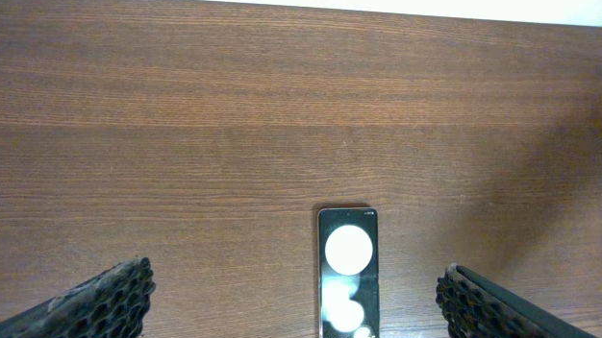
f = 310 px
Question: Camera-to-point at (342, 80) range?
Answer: ~0.383 meters

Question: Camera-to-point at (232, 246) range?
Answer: ~0.347 meters

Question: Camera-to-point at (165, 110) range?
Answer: ~0.346 meters

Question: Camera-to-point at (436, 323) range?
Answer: ~0.379 meters

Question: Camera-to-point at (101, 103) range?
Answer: ~0.336 meters

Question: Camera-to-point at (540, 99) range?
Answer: ~0.430 meters

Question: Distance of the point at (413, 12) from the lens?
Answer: ~0.402 meters

